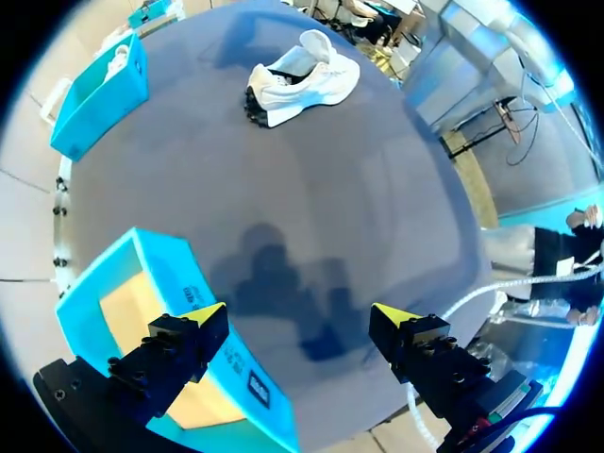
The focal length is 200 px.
Checking: how far is the shoe near 302,75 from my camera right now?
About 330 mm
how far apart the shoe near 302,75 and the box wall near 170,274
About 437 mm
Which has more distance from the camera: pixel 435,246 or the box wall near 170,274?
Pixel 435,246
For this image, determine the depth of pixel 292,327.
About 306 mm
